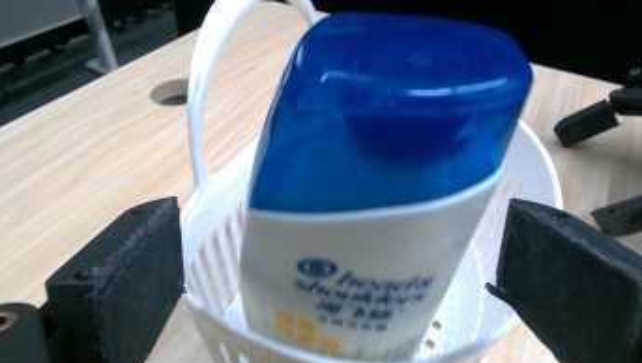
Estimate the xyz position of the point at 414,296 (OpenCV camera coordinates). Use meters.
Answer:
(0.023, 0.029, 0.101)

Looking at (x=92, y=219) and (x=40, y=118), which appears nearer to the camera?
(x=92, y=219)

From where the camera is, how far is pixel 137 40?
192.3 centimetres

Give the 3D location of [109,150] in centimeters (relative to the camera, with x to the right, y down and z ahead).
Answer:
(-16.5, -2.4, 30.9)

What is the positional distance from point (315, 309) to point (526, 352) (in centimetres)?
15.9

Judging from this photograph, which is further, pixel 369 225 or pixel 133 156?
pixel 133 156

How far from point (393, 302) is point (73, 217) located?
239mm

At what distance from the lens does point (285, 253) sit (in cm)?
9.6

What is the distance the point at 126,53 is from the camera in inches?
71.89

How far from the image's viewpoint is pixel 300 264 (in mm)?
96

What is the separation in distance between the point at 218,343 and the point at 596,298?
0.318 ft

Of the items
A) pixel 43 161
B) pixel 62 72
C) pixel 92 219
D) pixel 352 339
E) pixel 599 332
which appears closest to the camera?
pixel 599 332

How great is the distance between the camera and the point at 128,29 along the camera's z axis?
6.593 ft

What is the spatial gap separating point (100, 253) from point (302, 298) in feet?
0.170

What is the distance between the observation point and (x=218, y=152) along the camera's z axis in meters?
0.315

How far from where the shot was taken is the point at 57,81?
1618 mm

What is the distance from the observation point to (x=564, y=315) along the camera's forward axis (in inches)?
3.03

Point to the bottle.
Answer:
(377, 156)
